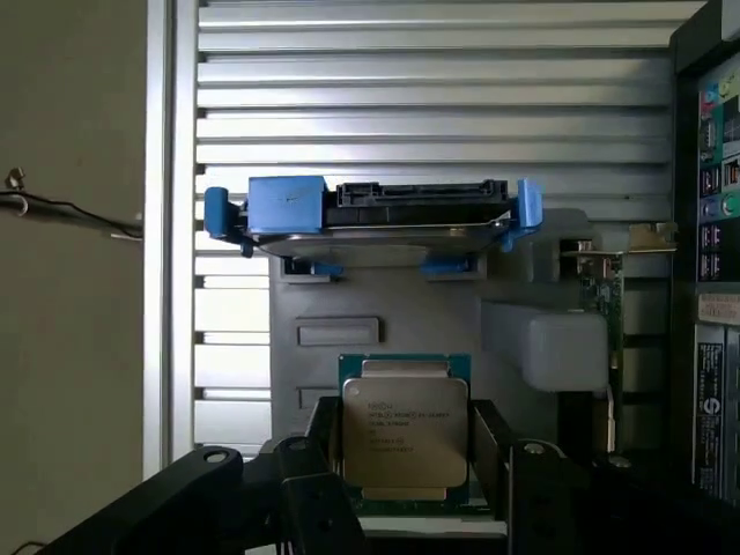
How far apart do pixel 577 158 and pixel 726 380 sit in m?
0.169

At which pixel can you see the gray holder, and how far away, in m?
(392, 298), 0.303 m

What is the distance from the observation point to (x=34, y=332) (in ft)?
3.817

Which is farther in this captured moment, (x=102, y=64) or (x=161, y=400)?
(x=102, y=64)

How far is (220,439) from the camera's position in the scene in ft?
1.031

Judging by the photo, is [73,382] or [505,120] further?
[73,382]

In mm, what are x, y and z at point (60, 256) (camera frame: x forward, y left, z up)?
(1159, 794, 69)

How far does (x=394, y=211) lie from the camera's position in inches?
6.21

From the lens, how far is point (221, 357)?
31.4 cm

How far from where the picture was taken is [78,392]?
3.783 ft

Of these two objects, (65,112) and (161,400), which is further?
(65,112)

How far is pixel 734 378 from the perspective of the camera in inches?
10.85

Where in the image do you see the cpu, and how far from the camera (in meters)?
[405,434], 0.138 meters

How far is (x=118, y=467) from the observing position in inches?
45.10

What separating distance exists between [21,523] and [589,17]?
5.167 ft

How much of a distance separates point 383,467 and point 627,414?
9.43 inches

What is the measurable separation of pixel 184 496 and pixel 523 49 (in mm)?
332

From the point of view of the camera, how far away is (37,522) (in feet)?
3.811

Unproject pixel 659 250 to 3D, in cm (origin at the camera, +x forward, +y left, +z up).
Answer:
(18.3, -11.8, 1.3)
